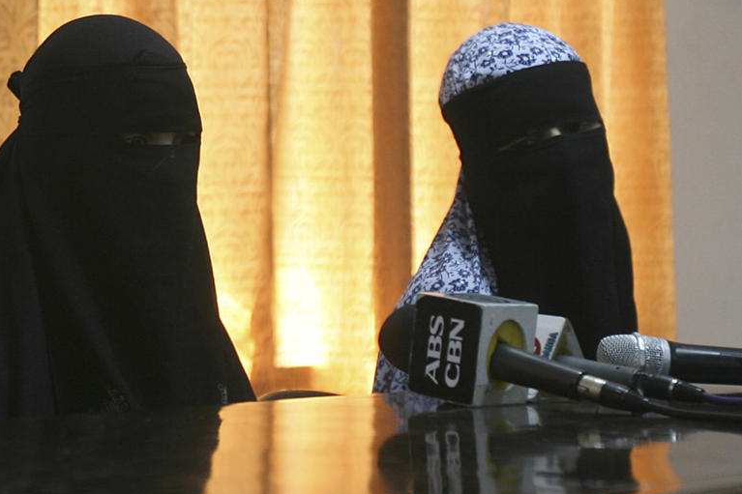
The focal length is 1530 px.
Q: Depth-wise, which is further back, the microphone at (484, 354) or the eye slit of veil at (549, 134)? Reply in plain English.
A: The eye slit of veil is deeper.
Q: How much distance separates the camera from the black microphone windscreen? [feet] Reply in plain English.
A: Around 4.4 feet.
